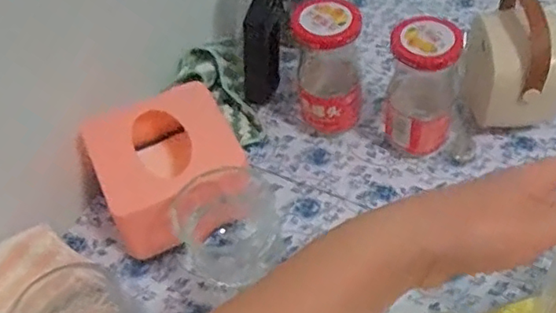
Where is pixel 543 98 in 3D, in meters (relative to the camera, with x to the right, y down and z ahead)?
(0.231, -0.051, 0.474)

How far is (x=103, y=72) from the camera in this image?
508 mm

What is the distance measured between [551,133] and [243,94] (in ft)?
1.00

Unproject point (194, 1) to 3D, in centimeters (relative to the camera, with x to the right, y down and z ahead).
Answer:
(-8.1, -15.3, 58.3)

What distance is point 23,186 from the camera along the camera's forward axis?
0.48 metres

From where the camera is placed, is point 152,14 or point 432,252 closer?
point 432,252

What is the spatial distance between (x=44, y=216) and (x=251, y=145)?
0.609 ft

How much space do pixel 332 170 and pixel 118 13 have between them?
229mm

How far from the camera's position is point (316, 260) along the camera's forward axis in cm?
25.5

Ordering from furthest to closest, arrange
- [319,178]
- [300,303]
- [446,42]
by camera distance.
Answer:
[319,178]
[446,42]
[300,303]

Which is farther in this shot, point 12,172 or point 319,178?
point 319,178

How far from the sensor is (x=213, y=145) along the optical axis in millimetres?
458

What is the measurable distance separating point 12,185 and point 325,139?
0.883 feet

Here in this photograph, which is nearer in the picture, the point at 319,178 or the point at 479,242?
the point at 479,242

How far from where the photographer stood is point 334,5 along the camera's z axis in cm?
48.5

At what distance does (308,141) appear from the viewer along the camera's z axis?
0.56 meters

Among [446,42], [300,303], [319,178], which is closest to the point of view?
[300,303]

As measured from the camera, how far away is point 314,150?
21.69 inches

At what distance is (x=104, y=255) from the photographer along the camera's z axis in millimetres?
504

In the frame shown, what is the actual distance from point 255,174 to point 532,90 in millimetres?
257

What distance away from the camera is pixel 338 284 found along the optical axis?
24.8cm

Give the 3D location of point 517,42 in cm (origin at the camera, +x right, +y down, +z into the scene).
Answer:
(20.4, -9.7, 46.9)

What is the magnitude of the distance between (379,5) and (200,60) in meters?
0.26
